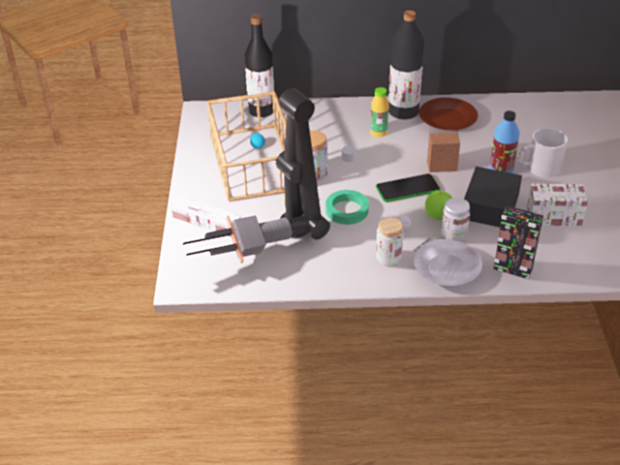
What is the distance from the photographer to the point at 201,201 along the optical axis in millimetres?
2327

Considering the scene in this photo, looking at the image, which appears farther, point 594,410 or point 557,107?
point 594,410

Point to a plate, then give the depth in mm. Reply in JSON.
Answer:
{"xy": [448, 262], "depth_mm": 2136}

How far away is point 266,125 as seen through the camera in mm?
2555

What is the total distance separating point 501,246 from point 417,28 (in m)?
0.702

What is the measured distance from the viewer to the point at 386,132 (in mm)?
2524

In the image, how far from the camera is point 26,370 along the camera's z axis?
2978 mm

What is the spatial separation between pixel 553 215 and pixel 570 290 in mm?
225

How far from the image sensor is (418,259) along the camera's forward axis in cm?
212.5

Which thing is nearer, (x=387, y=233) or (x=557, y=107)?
(x=387, y=233)

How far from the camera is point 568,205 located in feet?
7.179

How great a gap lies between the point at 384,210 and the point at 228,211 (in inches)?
15.46

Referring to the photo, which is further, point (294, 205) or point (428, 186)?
point (428, 186)

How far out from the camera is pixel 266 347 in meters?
3.037

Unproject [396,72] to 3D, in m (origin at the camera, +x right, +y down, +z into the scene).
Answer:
(0.239, -0.442, 2.497)

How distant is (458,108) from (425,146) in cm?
20.8

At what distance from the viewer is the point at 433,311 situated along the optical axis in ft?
10.332

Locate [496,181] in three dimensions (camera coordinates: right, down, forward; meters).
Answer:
(0.467, -0.127, 2.270)
